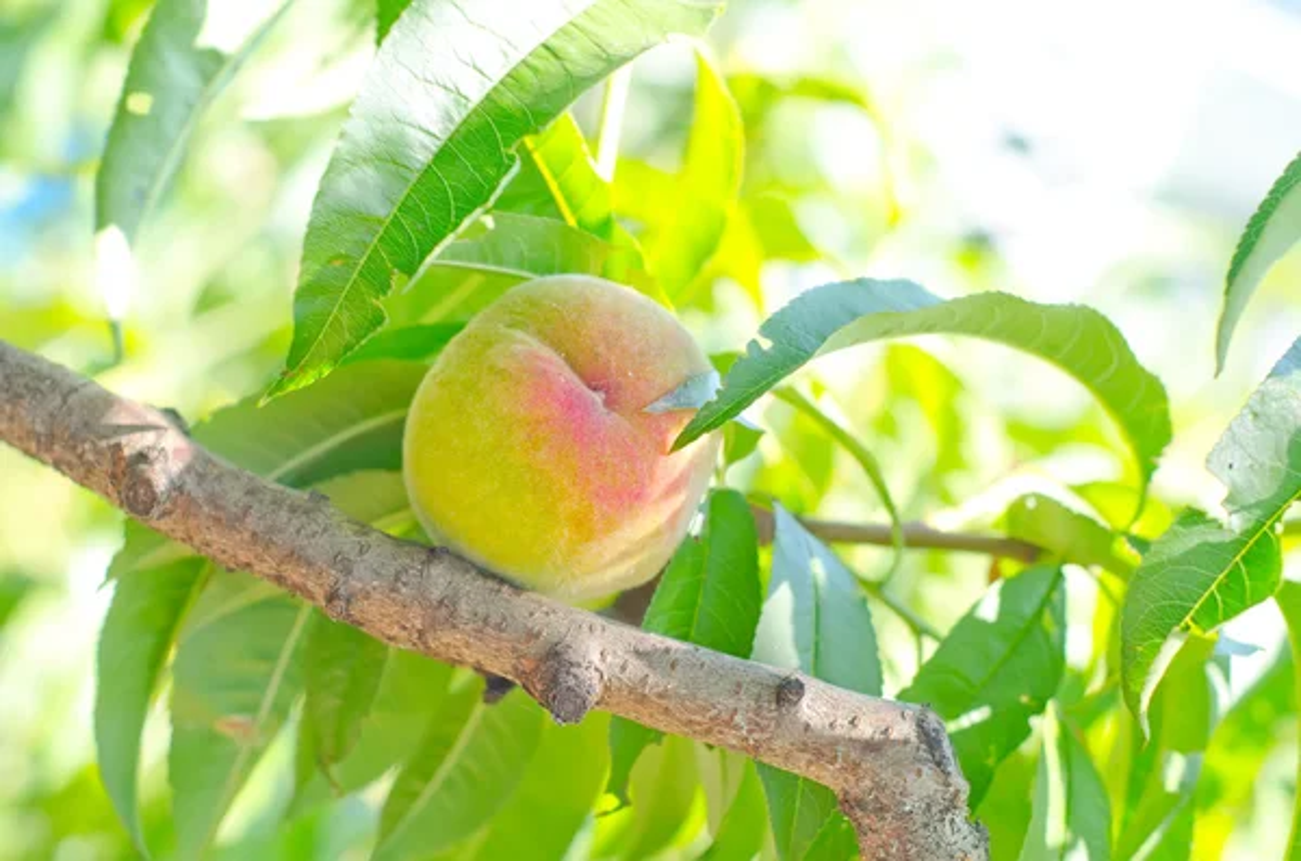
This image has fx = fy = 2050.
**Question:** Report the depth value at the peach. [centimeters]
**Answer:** 43.3 centimeters or so.

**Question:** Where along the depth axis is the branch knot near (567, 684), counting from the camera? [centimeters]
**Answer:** I'd say 40.0 centimeters.

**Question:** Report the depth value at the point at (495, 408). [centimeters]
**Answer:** Depth: 43.2 centimeters.

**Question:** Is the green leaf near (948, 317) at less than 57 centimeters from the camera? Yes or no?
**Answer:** yes

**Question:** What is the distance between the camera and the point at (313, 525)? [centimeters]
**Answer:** I'd estimate 42.1 centimeters.

